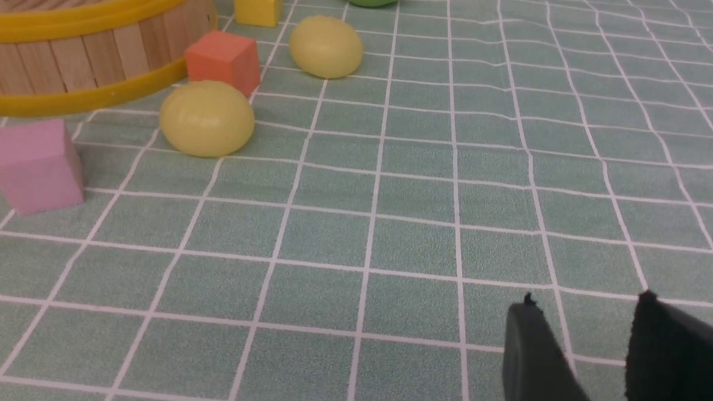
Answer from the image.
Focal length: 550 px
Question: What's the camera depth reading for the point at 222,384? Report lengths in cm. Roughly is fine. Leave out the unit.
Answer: 23

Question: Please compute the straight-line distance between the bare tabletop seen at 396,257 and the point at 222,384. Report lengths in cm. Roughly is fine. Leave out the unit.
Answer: 10

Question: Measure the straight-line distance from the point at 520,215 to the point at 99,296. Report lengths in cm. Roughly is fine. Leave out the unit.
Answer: 22

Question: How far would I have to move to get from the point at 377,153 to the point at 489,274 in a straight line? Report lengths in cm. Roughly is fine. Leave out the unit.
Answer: 12

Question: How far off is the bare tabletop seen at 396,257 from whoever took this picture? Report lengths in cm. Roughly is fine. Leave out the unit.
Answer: 28

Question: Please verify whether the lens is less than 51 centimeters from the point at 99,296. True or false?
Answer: True.

